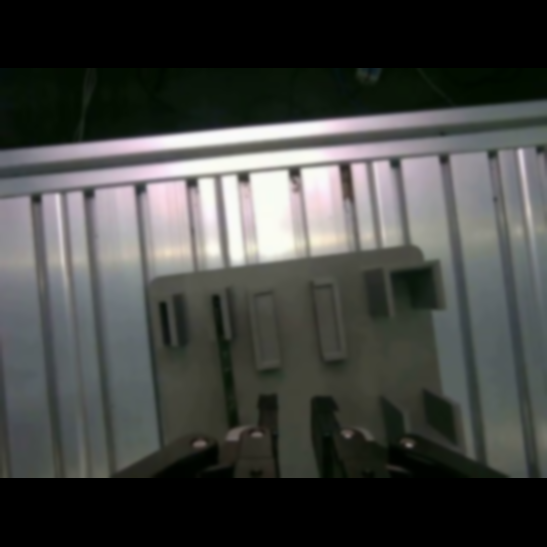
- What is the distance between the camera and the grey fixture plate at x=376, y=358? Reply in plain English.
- I'd say 0.249 m.
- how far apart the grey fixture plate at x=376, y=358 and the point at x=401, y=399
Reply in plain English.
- About 0.035 m apart.
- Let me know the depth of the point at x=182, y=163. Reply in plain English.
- 0.260 m, roughly.
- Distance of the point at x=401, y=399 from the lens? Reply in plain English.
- Its depth is about 0.248 m.
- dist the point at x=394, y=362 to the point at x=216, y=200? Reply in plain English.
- I get 0.182 m.
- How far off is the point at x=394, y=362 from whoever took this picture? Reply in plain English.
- 0.249 m from the camera.
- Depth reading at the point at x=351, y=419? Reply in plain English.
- Somewhere near 0.247 m.
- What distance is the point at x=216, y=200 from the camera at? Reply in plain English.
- Maybe 0.261 m.
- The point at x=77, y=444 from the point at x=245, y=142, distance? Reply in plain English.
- My estimate is 0.261 m.
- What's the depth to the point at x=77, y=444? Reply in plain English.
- The camera is 0.250 m from the point at x=77, y=444.
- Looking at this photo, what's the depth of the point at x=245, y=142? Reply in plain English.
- The depth is 0.260 m.
